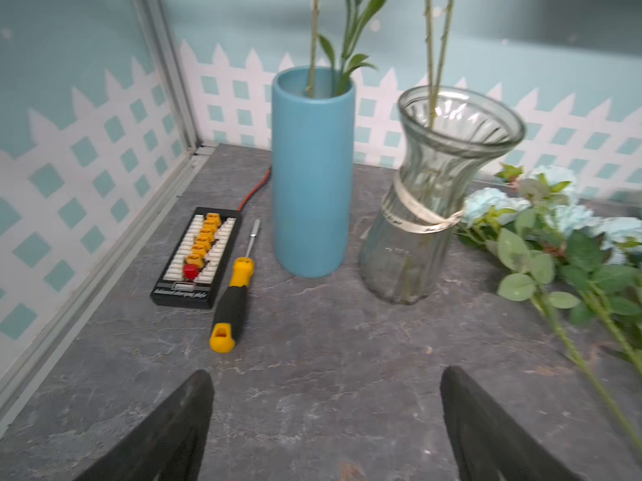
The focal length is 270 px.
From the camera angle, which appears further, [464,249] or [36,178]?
[464,249]

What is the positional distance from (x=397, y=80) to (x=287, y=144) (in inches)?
13.14

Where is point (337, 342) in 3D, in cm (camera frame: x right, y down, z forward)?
(1.9, 10.9, 30.8)

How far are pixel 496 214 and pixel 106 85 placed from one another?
58.1cm

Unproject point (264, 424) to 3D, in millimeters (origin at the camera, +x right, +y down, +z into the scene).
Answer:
(-52, 161, 257)

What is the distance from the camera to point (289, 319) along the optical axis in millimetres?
322

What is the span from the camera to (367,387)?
28.1cm

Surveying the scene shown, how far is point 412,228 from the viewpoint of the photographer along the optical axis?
256 mm

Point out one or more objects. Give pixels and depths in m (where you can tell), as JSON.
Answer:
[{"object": "yellow-and-black screwdriver", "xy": [231, 300], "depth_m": 0.300}, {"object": "black connector board", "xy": [195, 257], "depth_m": 0.336}, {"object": "glass vase", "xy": [437, 200]}, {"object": "blue vase", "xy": [311, 174], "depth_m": 0.242}]

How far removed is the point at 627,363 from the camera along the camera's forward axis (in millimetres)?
313

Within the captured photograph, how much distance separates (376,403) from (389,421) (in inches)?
0.68

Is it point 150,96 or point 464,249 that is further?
point 150,96

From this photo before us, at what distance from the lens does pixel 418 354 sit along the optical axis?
306mm

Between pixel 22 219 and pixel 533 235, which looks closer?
pixel 22 219

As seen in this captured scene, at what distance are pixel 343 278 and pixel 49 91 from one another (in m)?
0.405

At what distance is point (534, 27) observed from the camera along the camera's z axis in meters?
0.384

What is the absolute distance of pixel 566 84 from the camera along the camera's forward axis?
0.427m

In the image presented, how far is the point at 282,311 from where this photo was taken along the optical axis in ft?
1.075
